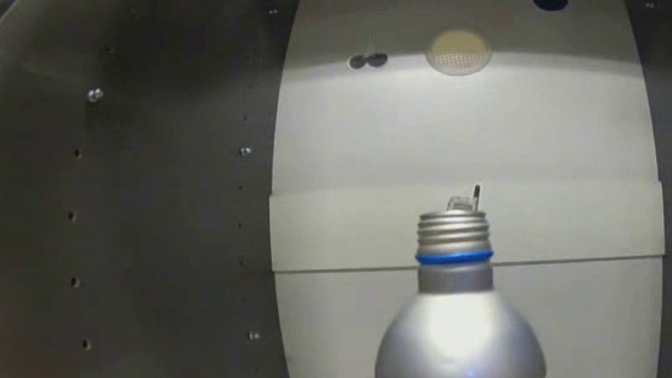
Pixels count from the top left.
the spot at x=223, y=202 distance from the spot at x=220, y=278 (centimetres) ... 6
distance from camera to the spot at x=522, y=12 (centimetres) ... 33
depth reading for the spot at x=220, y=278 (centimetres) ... 27
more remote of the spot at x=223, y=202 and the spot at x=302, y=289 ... spot at x=302, y=289
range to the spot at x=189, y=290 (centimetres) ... 23
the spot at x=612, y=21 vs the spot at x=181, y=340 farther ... spot at x=612, y=21
